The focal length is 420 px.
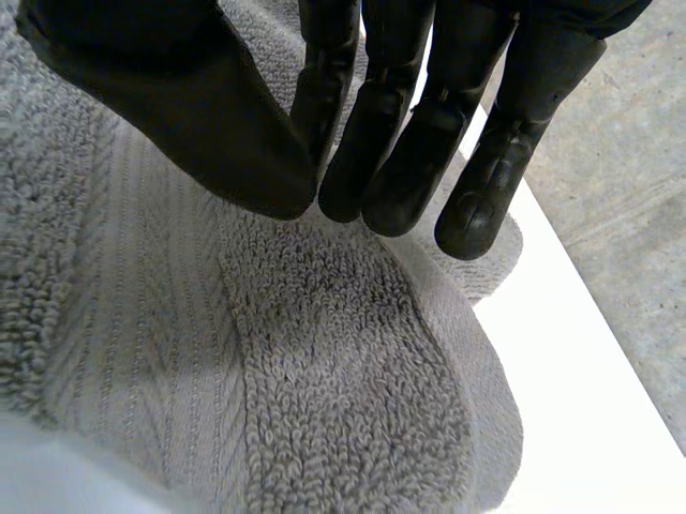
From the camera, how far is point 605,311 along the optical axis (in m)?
0.484

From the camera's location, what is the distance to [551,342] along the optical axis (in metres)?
0.372

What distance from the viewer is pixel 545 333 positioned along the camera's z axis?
0.373 metres

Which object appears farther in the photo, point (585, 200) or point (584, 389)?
point (585, 200)

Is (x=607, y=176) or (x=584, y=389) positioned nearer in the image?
(x=584, y=389)

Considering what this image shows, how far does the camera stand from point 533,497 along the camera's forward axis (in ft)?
0.853

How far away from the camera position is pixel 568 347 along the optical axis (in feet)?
1.272

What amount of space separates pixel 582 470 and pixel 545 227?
29.8cm

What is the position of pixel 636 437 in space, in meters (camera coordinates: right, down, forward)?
(0.268, 0.166, 0.378)

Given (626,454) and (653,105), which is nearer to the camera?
(626,454)

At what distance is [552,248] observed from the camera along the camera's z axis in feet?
1.626

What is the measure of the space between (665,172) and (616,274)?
12.3 centimetres

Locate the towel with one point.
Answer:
[323, 384]

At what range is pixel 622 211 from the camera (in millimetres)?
488

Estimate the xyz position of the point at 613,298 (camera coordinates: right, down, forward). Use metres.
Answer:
(0.315, 0.051, 0.481)

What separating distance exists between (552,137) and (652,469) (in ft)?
1.289

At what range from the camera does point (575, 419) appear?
331mm

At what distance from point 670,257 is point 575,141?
7.05 inches
